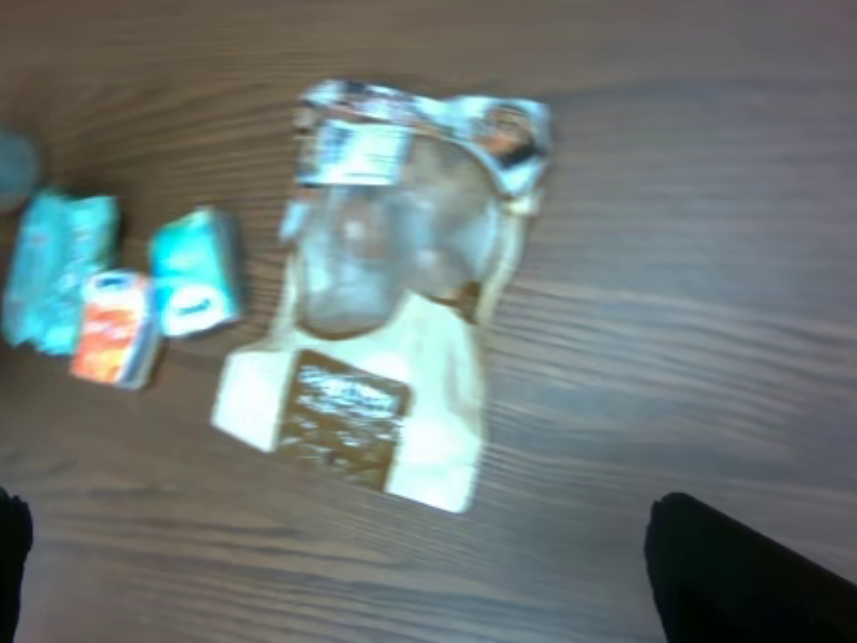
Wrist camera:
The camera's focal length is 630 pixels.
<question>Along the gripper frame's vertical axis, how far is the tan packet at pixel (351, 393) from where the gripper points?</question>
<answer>Down: 11.5cm.</answer>
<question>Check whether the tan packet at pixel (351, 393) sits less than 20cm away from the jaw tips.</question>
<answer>No.</answer>
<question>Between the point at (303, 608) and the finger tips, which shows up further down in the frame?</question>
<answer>The point at (303, 608).</answer>
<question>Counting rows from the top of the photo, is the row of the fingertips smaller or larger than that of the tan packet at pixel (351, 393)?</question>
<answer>Larger.</answer>
